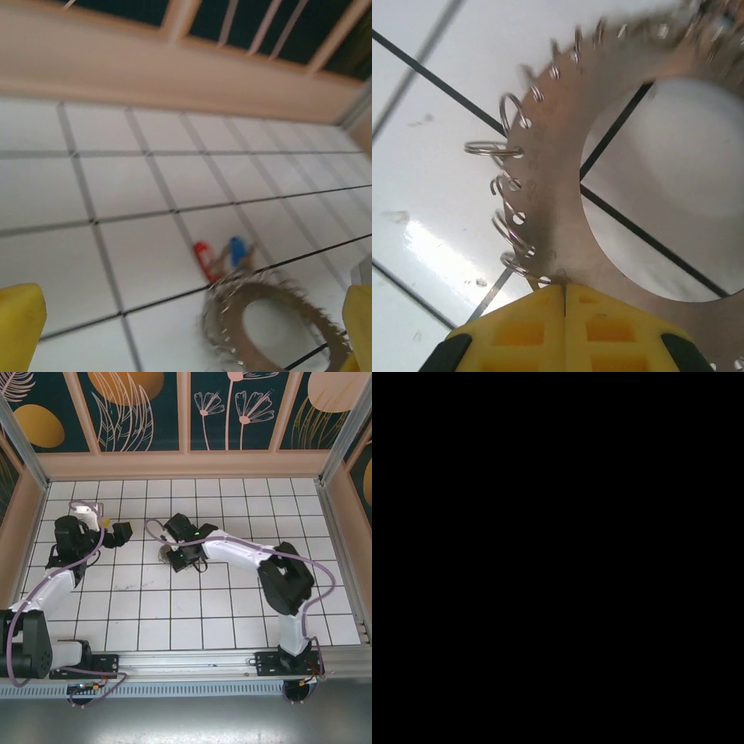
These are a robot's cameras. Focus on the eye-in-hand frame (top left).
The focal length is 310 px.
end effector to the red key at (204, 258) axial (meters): 0.207
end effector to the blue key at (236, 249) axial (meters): 0.234
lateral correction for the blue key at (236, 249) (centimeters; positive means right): 5.4
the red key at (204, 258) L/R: right
